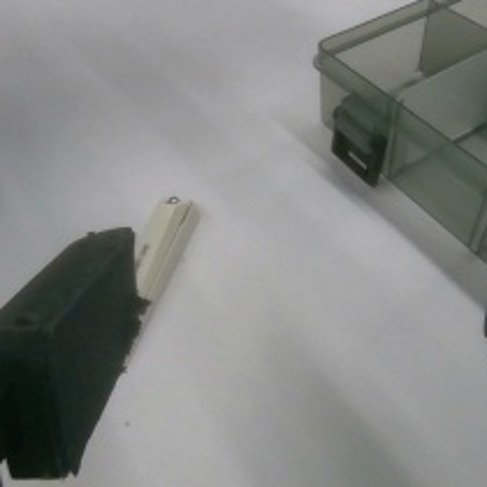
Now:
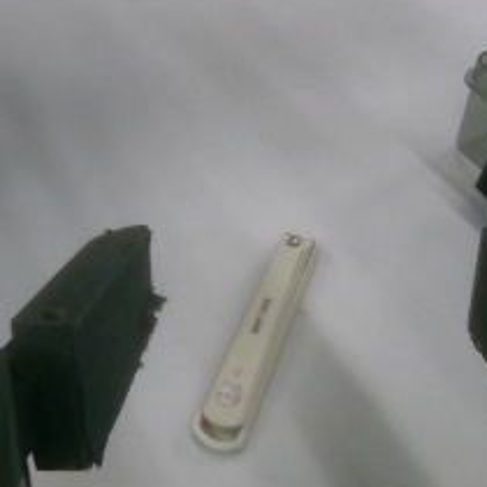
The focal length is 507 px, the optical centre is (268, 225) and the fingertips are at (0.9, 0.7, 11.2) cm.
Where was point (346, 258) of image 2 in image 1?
[222, 215]
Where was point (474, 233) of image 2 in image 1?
[334, 190]
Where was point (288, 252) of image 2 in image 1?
[166, 208]
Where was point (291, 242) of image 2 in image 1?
[170, 201]
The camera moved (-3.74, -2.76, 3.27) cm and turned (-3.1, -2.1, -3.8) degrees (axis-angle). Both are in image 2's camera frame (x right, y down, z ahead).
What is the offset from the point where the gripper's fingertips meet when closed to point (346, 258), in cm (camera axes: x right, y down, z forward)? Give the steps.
Match in image 1: (222, 215)
Lens distortion: small
Corrected for the turn = (222, 215) rotated by (3.1, 2.1, 3.8) degrees = (242, 185)
Parallax in x = 242 - 346 = -104 px
Pixels from centre = 242 - 268 = -26 px
Depth = (focal length * move right - pixels from centre * move ahead) / parallax = (507 * (-3.74) - (-26) * 3.27) / (-104) = (-1896.18 - (-85.02)) / (-104) = -1811.16 / (-104) = 17.4 cm
Right of the camera = (x - centre x) * depth / focal length = (346 - 268) * 17.4 / 507 = 2.7 cm
Down from the camera = (y - centre y) * depth / focal length = (258 - 225) * 17.4 / 507 = 1.1 cm
Offset = (right, down, depth) - fingertips = (2.7, 1.1, 17.4) - (0.9, 0.7, 11.2) = (1.8, 0.4, 6.2) cm
Between the fingers? no
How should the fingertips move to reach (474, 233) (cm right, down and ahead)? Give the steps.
Match in image 1: (334, 190)
Lens distortion: small
Corrected for the turn = (334, 190) rotated by (3.1, 2.1, 3.8) degrees = (356, 167)
Parallax in x = 356 - 474 = -118 px
Pixels from centre = 356 - 268 = 88 px
Depth = (focal length * move right - pixels from centre * move ahead) / parallax = (507 * (-3.74) - 88 * 3.27) / (-118) = (-1896.18 - 287.76) / (-118) = -2183.94 / (-118) = 18.5 cm
Right of the camera = (x - centre x) * depth / focal length = (474 - 268) * 18.5 / 507 = 7.5 cm
Down from the camera = (y - centre y) * depth / focal length = (233 - 225) * 18.5 / 507 = 0.3 cm
Offset = (right, down, depth) - fingertips = (7.5, 0.3, 18.5) - (0.9, 0.7, 11.2) = (6.6, -0.4, 7.3) cm
Between the fingers? no
